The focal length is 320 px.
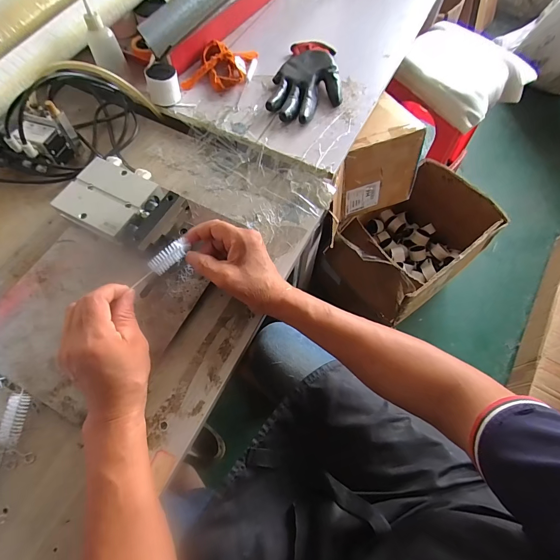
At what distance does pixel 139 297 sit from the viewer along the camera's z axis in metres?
0.421

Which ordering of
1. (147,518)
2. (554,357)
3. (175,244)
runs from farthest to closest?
(554,357) → (175,244) → (147,518)

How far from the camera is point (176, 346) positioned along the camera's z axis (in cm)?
40.9

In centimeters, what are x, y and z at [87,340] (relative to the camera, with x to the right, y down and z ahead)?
(-17.7, 5.6, 29.9)

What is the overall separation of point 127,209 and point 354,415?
0.446 meters

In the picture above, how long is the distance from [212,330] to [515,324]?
1260 mm

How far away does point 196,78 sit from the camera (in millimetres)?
585

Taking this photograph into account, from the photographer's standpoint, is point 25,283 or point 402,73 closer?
point 25,283

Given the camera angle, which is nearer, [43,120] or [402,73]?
[43,120]

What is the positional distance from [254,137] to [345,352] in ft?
1.216

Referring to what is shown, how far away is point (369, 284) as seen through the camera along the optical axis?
946mm

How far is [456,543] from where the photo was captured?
0.936 feet

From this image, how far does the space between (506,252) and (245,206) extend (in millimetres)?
1230

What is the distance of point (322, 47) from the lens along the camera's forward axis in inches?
23.86

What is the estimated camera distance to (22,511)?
1.105 ft

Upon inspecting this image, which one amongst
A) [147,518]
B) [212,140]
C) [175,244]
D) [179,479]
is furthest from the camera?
[179,479]

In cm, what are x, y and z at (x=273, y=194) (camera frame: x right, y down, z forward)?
(-0.9, -13.3, 50.6)

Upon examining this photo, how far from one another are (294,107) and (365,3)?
388 mm

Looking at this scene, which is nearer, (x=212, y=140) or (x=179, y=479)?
(x=212, y=140)

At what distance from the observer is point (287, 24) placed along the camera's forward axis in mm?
680

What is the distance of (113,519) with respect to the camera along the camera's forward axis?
0.290 m

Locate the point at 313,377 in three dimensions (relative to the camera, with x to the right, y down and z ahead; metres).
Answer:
(0.054, 0.158, 0.524)

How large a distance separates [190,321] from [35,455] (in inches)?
8.60
